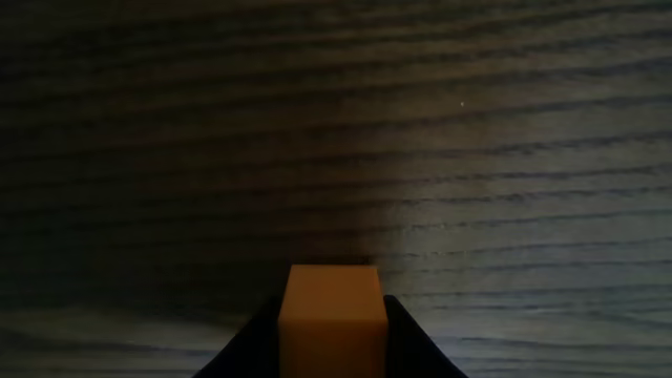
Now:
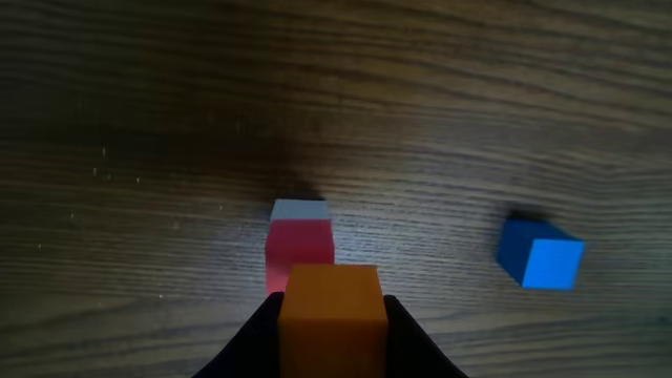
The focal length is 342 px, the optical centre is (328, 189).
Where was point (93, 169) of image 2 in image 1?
out of view
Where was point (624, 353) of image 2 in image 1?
out of view
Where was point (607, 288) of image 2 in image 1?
out of view
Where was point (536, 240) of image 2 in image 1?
out of view
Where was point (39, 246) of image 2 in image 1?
out of view
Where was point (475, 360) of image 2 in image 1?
out of view
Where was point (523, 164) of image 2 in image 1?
out of view
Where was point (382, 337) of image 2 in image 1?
on the gripper
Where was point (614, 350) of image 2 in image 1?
out of view
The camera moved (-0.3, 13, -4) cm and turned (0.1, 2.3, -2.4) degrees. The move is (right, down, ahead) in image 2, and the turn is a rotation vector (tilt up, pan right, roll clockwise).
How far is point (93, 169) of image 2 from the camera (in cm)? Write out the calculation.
Same point in image 1: out of view, so can't triangulate
Depth by eye ~ 16.4 cm
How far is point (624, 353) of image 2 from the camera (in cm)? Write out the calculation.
Same point in image 1: out of view, so can't triangulate
Depth by eye ~ 21.2 cm
